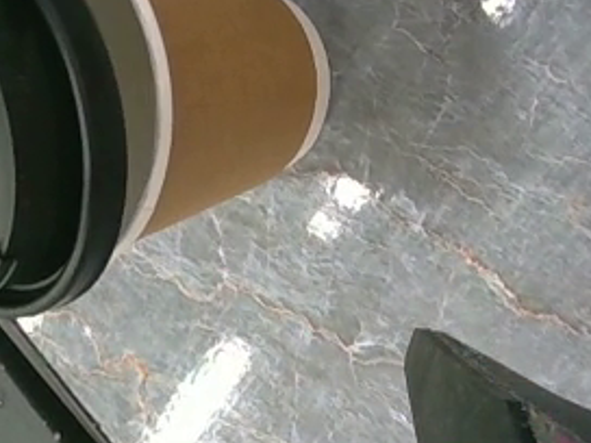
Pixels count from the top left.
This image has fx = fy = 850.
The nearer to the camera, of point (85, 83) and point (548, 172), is point (85, 83).
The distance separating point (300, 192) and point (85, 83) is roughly 12.2 cm.
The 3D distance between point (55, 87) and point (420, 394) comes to 8.9 cm.
